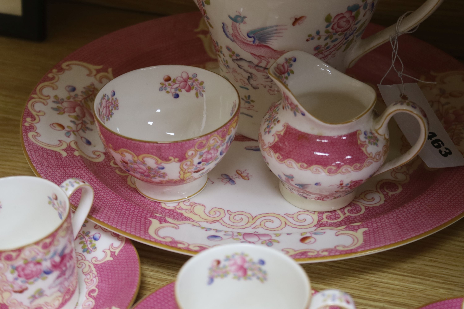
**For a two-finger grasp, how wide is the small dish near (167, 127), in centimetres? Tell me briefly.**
I'd put it at 9.1 cm.

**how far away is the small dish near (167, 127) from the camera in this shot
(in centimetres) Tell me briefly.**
It's 49.6 cm away.

